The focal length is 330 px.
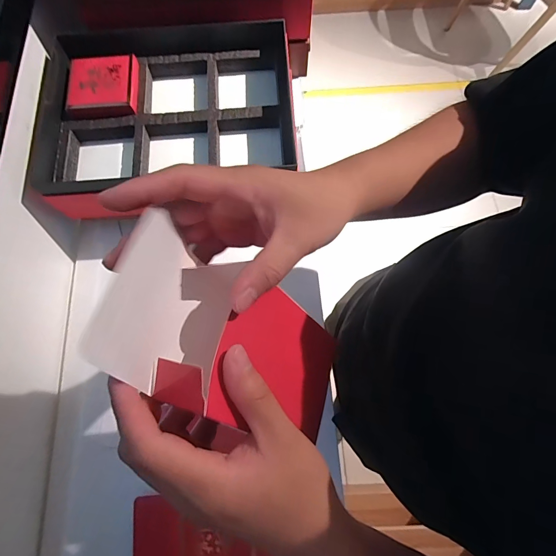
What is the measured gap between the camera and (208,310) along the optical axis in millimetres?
224

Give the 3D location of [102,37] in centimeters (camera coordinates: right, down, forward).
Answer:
(-26.7, -36.5, 50.2)

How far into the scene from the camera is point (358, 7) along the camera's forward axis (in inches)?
82.16

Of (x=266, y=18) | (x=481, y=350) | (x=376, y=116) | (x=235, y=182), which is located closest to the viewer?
(x=235, y=182)

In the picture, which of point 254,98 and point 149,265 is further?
point 254,98

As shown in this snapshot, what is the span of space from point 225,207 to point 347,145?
6.610 feet

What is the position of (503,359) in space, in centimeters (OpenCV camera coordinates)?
(24.3, 8.8, 35.6)

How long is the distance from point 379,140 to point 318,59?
57.8cm

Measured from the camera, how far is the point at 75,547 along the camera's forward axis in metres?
0.427

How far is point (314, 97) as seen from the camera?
174.5cm

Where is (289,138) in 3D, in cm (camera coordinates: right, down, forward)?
(1.9, -22.4, 53.2)

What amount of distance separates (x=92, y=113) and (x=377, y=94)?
170.0cm

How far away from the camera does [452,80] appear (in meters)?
1.899

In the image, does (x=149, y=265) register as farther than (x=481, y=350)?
No

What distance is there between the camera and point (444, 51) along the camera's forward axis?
190.9cm

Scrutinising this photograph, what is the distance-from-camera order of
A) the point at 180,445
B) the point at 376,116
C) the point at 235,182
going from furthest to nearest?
the point at 376,116 > the point at 235,182 > the point at 180,445

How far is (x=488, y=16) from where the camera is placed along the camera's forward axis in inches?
78.95

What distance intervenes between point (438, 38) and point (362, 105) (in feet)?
2.232

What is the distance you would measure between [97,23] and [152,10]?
86mm

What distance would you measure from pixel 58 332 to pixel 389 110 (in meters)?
1.951

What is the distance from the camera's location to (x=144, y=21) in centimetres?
48.6

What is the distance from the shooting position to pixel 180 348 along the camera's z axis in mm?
203

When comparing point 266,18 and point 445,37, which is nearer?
point 266,18
